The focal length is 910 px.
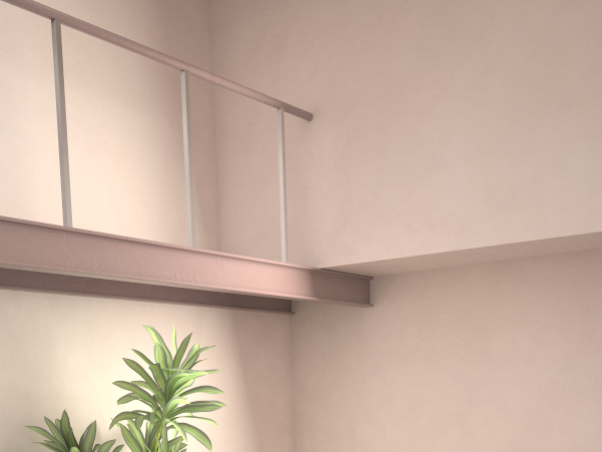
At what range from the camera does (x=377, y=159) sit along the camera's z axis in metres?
5.97

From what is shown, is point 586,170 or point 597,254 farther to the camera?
point 597,254

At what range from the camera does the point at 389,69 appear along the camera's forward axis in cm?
600

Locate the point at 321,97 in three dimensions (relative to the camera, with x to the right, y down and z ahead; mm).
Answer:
(125, -769, 6272)

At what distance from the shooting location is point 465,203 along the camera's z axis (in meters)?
5.58

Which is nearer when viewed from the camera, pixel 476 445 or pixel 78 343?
pixel 78 343

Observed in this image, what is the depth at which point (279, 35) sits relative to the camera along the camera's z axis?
6.52 metres

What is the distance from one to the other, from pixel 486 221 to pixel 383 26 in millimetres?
1389

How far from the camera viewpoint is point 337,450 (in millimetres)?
6636

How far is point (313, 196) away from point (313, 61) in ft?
2.71

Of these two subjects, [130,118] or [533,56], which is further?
[130,118]

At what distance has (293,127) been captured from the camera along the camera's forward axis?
6.37m

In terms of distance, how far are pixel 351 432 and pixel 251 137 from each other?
7.05 ft

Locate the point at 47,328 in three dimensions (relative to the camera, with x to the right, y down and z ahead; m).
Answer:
(-1.41, 0.55, 5.12)

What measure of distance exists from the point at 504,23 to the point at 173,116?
2151 millimetres

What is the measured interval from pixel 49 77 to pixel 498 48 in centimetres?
252

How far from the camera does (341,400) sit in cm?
668

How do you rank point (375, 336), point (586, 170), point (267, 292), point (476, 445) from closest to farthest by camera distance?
point (586, 170)
point (267, 292)
point (476, 445)
point (375, 336)

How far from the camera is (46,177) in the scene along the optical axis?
544 cm

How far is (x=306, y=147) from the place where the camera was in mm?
6291

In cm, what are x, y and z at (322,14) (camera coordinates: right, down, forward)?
(13, -126, 634)

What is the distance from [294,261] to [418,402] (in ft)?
4.25

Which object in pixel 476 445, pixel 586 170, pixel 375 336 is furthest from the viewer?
pixel 375 336
